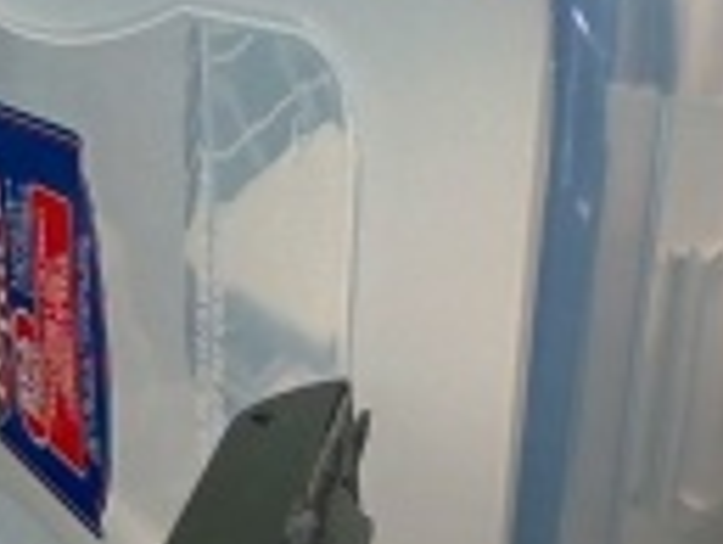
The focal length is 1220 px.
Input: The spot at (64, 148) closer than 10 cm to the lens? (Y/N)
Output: N
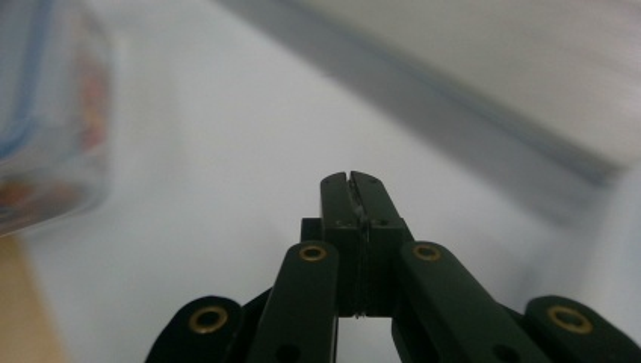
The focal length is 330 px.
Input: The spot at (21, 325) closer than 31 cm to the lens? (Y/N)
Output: Y
